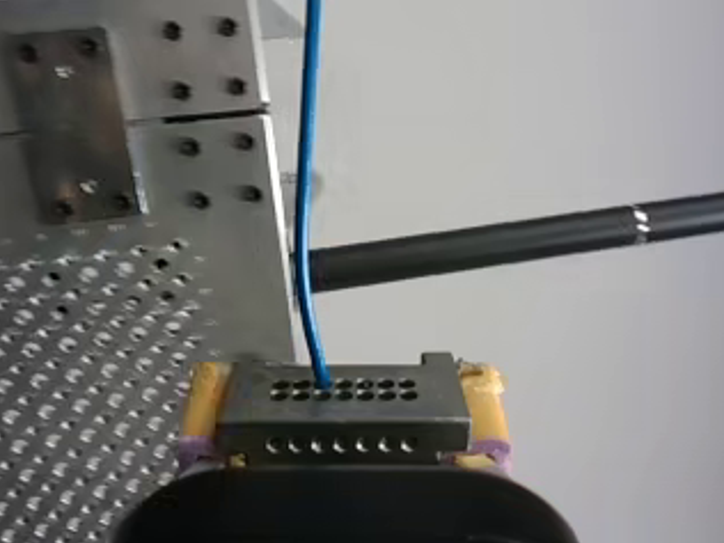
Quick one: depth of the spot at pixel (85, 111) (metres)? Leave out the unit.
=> 0.358
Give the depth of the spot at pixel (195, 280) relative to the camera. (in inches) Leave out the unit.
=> 15.6
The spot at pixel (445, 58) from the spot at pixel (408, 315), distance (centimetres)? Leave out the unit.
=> 16.6
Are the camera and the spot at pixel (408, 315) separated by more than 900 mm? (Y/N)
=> N
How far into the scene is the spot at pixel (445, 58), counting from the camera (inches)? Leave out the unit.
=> 17.1
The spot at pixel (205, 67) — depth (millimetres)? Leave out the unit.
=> 371
